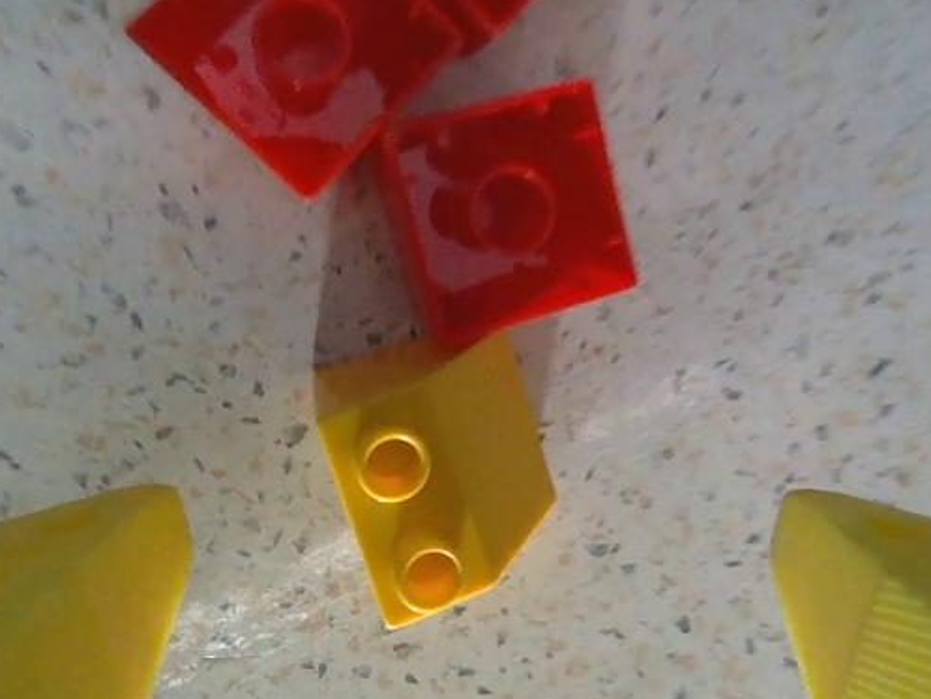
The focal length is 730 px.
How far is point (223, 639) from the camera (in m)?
0.12
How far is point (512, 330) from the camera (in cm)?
12.9
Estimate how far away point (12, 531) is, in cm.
7.6
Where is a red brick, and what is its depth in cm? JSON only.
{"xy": [506, 210], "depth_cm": 10.6}
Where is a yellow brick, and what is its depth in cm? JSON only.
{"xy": [431, 473], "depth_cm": 9.7}
